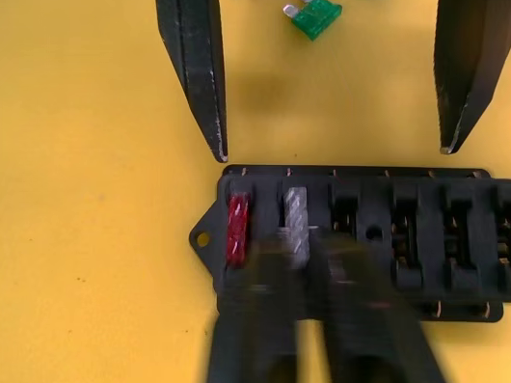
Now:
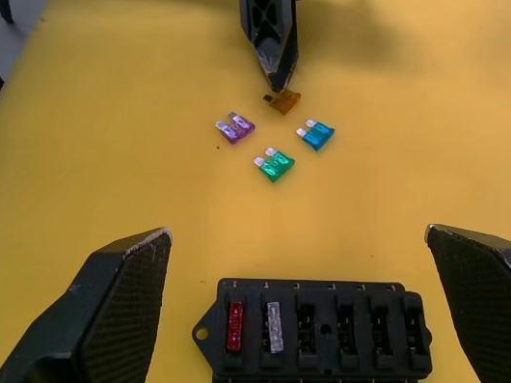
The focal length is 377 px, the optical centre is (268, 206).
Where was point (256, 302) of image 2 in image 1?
[272, 194]
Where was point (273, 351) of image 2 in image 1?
[294, 260]
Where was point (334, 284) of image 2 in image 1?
[387, 170]
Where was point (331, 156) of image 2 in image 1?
[392, 2]
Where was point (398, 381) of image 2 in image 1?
[476, 305]
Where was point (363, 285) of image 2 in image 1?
[430, 171]
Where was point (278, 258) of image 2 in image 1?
[311, 140]
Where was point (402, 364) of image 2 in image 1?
[489, 282]
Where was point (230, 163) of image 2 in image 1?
[249, 15]
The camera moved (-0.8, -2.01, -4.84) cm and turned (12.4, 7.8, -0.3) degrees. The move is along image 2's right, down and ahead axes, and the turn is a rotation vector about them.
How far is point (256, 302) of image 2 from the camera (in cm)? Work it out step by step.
Match in image 1: (272, 194)
Lens distortion: small
Corrected for the turn = (272, 194) rotated by (-12.4, -7.8, 0.3) degrees = (220, 277)
Shift in x = 220 − 256 = -36 px
Pixels from centre = 220 − 268 = -48 px
Depth = (focal length × move right − pixels from centre × move ahead) ÷ shift = (377 × (-0.8) − (-48) × (-4.84)) ÷ (-36) = (-301.6 − 232.32) ÷ (-36) = -533.92 ÷ (-36) = 14.8 cm
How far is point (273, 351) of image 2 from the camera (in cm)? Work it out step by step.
Match in image 1: (294, 260)
Lens distortion: small
Corrected for the turn = (294, 260) rotated by (-12.4, -7.8, 0.3) degrees = (242, 347)
Shift in x = 242 − 273 = -31 px
Pixels from centre = 242 − 268 = -26 px
Depth = (focal length × move right − pixels from centre × move ahead) ÷ shift = (377 × (-0.8) − (-26) × (-4.84)) ÷ (-31) = (-301.6 − 125.84) ÷ (-31) = -427.44 ÷ (-31) = 13.8 cm
